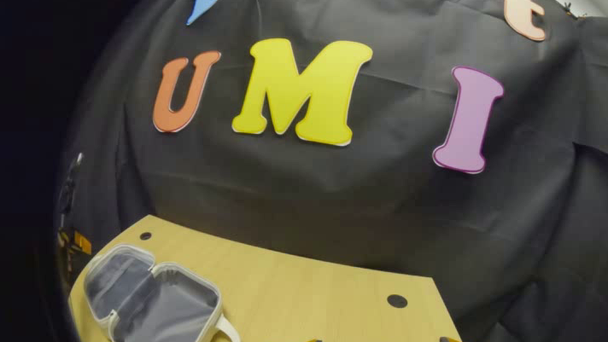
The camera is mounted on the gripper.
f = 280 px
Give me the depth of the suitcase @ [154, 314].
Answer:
Approx. 436 millimeters
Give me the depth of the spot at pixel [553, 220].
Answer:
Approx. 621 millimeters
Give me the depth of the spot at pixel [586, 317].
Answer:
Approx. 384 millimeters
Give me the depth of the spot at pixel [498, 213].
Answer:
Approx. 669 millimeters
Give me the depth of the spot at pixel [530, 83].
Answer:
Approx. 589 millimeters
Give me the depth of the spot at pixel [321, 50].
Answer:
Approx. 694 millimeters
